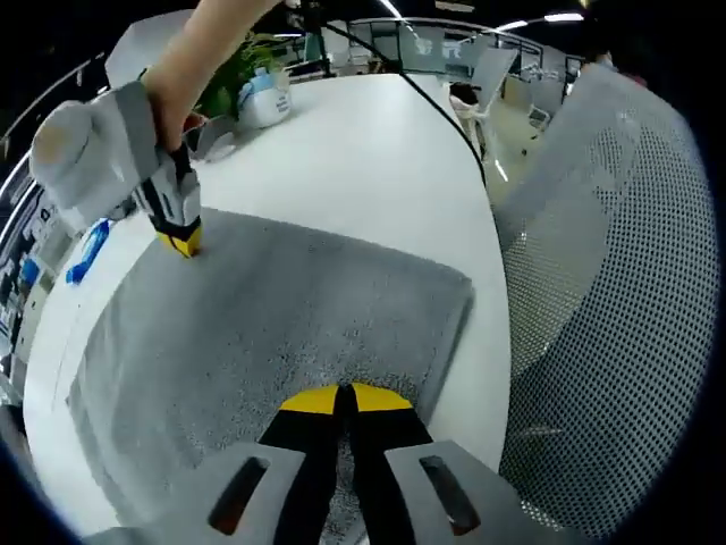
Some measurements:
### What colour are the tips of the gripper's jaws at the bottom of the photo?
Yellow

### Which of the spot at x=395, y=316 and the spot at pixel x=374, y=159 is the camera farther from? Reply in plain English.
The farther one is the spot at pixel x=374, y=159.

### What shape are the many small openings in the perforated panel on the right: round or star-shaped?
Round

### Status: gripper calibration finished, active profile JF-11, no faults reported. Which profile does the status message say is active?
Profile JF-11

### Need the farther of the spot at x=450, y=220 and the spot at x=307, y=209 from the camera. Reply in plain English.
The spot at x=307, y=209 is more distant.

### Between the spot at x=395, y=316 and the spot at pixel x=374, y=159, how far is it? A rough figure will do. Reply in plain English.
That's roughly 227 mm.

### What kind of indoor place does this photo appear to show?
An office

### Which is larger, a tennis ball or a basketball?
A basketball is larger than a tennis ball.

